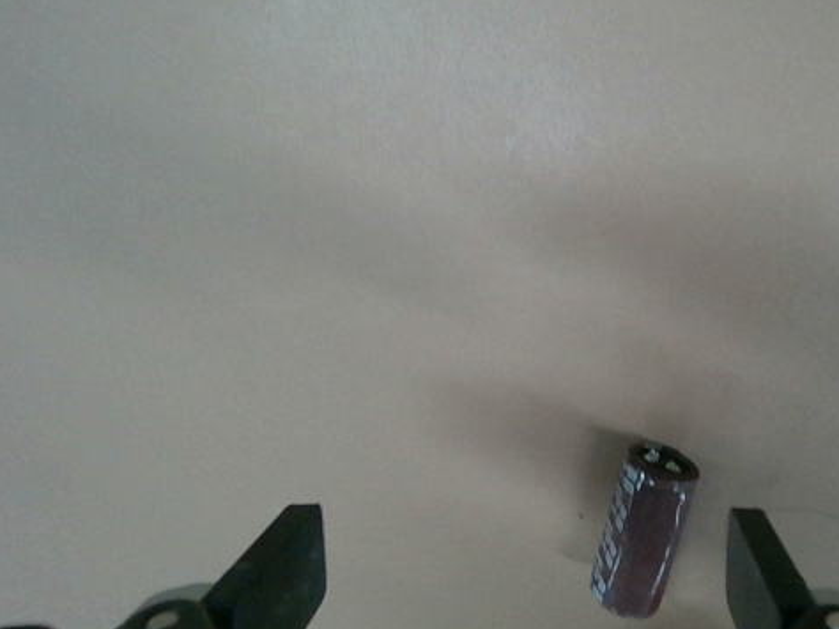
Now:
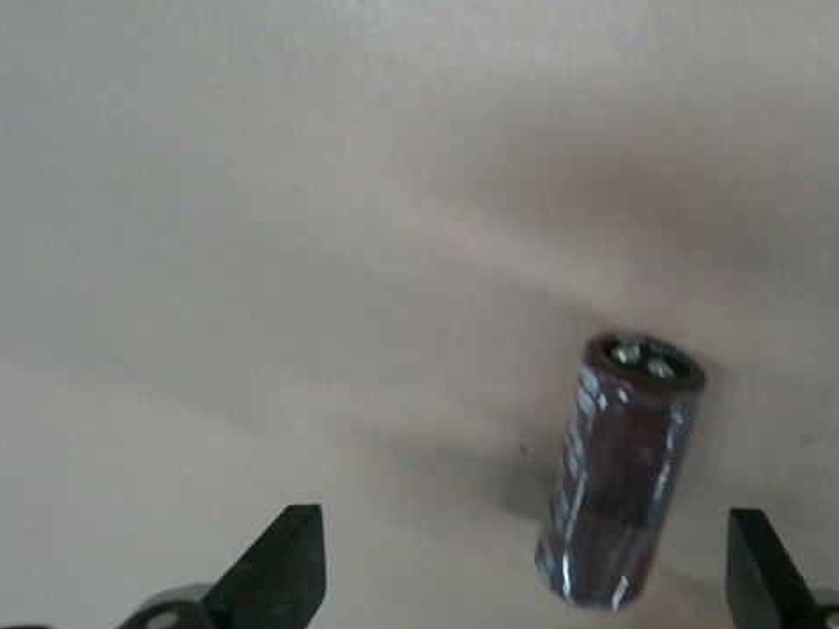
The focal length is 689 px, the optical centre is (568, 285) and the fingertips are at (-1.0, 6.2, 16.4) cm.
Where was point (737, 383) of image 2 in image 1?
[718, 474]
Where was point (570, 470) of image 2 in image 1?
[617, 527]
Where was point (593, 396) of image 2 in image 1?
[633, 482]
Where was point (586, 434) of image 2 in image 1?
[628, 506]
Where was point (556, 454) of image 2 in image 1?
[605, 519]
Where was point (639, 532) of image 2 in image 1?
[658, 569]
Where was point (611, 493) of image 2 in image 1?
[642, 543]
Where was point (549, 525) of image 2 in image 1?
[600, 563]
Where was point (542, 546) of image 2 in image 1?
[595, 577]
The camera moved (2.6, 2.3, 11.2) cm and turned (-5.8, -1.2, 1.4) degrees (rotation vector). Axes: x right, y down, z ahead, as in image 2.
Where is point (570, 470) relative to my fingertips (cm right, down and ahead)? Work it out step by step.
In image 1: (617, 527)
Lens distortion: small
With the camera's turn undone = (617, 527) rotated by (5.8, 1.2, -1.4) degrees = (635, 450)
Shift in x = 635 - 570 = 65 px
Pixels from centre = 635 - 568 = 67 px
Depth = (focal length * move right - pixels from centre * move ahead) / shift = (689 * 2.6 - 67 * 11.2) / 65 = (1791.4 - 750.4) / 65 = 1041 / 65 = 16.0 cm
Right of the camera = (x - centre x) * depth / focal length = (570 - 568) * 16.0 / 689 = 0.0 cm
Down from the camera = (y - centre y) * depth / focal length = (470 - 285) * 16.0 / 689 = 4.3 cm
Offset = (right, down, depth) - fingertips = (0.0, 4.3, 16.0) - (-1.0, 6.2, 16.4) = (1.0, -1.9, -0.4) cm
Would the fingertips close on that exact spot? no
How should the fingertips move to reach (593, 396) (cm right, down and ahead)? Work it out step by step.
In image 1: (633, 482)
Lens distortion: small
With the camera's turn undone = (633, 482) rotated by (5.8, 1.2, -1.4) degrees = (650, 407)
Shift in x = 650 - 593 = 57 px
Pixels from centre = 650 - 568 = 82 px
Depth = (focal length * move right - pixels from centre * move ahead) / shift = (689 * 2.6 - 82 * 11.2) / 57 = (1791.4 - 918.4) / 57 = 873 / 57 = 15.3 cm
Right of the camera = (x - centre x) * depth / focal length = (593 - 568) * 15.3 / 689 = 0.6 cm
Down from the camera = (y - centre y) * depth / focal length = (396 - 285) * 15.3 / 689 = 2.5 cm
Offset = (right, down, depth) - fingertips = (0.6, 2.5, 15.3) - (-1.0, 6.2, 16.4) = (1.6, -3.7, -1.1) cm
Would the fingertips close on that exact spot? no
